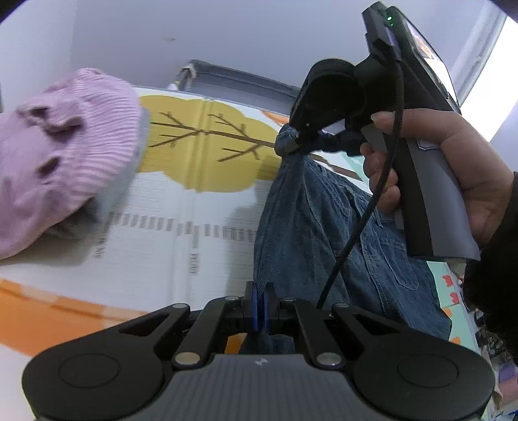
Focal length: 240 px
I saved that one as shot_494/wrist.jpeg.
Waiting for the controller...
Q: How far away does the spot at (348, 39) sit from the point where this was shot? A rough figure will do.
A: 116 cm
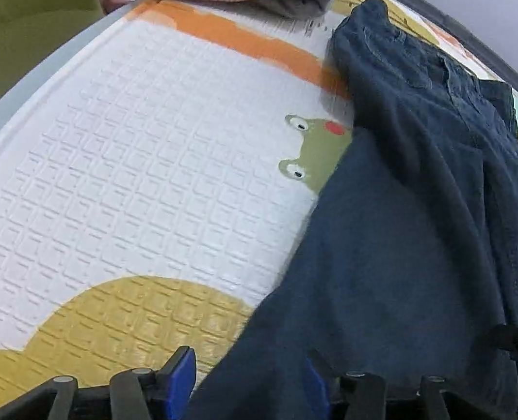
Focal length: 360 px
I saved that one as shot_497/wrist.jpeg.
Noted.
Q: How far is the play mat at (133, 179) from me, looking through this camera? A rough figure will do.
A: 22 cm
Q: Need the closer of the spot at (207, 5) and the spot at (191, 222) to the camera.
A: the spot at (191, 222)
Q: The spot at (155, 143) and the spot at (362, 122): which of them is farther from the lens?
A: the spot at (362, 122)
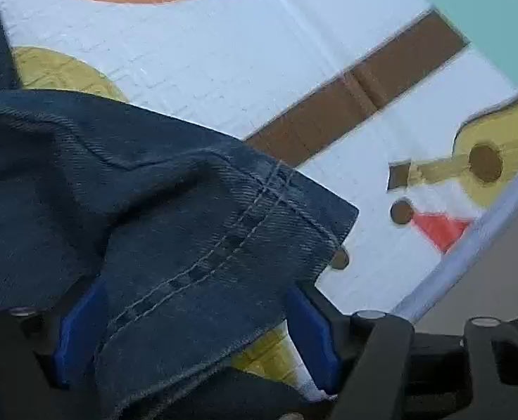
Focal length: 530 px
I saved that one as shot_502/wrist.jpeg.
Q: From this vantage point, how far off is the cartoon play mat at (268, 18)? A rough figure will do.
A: 28 cm
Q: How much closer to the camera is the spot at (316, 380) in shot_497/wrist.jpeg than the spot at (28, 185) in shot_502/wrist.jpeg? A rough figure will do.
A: 9 cm
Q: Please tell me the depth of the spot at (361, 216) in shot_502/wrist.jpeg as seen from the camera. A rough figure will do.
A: 27 cm
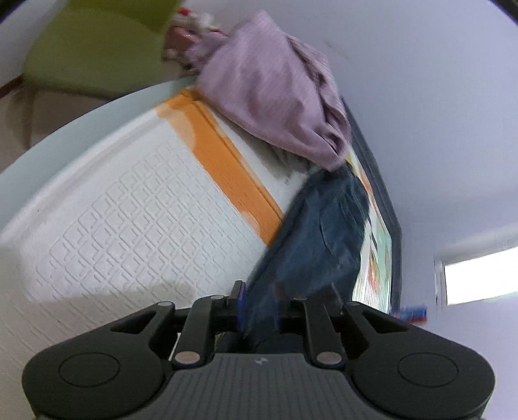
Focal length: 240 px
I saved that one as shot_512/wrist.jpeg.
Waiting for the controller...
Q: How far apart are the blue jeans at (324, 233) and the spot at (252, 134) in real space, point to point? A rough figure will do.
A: 19 cm
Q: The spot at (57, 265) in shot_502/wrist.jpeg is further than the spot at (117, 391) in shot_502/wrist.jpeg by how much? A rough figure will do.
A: 3 cm
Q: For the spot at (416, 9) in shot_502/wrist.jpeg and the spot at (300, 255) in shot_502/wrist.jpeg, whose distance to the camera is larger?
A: the spot at (416, 9) in shot_502/wrist.jpeg
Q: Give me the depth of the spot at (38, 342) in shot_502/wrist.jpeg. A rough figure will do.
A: 9 cm
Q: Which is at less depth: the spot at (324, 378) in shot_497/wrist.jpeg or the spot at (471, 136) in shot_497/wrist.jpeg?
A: the spot at (324, 378) in shot_497/wrist.jpeg
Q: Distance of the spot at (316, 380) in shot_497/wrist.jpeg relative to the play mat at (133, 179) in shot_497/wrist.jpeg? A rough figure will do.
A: 16 cm
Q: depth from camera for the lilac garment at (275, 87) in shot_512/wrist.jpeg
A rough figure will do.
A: 27 cm
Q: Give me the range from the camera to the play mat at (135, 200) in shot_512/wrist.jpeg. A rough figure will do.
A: 18 cm
